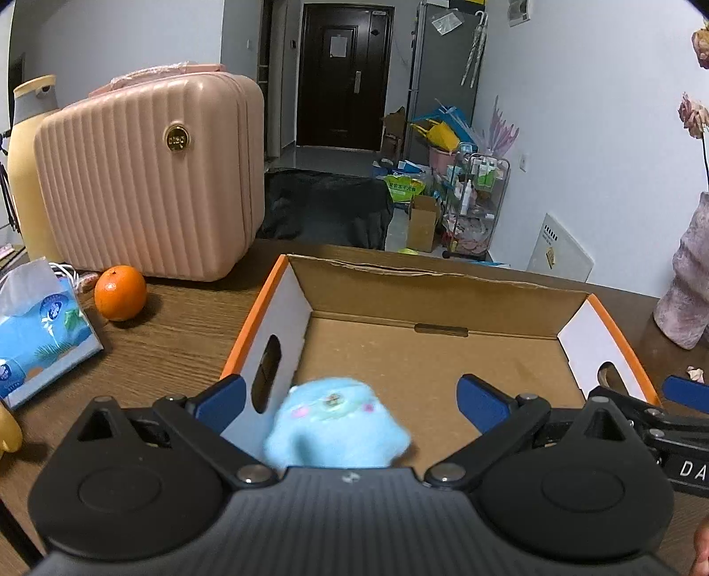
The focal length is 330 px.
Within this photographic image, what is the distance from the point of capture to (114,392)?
0.231 meters

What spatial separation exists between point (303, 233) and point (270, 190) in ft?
0.666

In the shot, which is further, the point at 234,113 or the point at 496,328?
the point at 496,328

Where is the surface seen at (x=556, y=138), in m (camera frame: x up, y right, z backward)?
(0.687, 0.892, -1.124)

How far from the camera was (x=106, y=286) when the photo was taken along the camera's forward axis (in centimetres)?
27.7

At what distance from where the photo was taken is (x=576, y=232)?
100.9 cm

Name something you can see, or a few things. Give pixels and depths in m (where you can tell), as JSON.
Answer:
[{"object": "open cardboard box", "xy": [434, 305], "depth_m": 0.320}, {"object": "light blue plush toy", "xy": [336, 422], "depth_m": 0.200}, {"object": "pink ribbed suitcase", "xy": [146, 177], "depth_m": 0.274}, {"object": "blue tissue pack", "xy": [40, 336]}]

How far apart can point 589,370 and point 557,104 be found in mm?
1401

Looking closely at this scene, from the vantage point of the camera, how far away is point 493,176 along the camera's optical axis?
5.205 ft

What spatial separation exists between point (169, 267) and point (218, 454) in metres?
0.334

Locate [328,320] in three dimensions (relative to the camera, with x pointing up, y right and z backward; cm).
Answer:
(-2.4, -2.4, -33.3)

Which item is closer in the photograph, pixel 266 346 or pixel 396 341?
pixel 266 346

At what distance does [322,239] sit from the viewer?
119.5 cm

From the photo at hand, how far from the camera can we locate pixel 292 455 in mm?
185

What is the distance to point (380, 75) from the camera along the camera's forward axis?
365.4cm

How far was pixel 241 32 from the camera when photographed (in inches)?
78.79

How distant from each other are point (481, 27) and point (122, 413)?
301.8cm

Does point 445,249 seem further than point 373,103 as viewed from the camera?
No
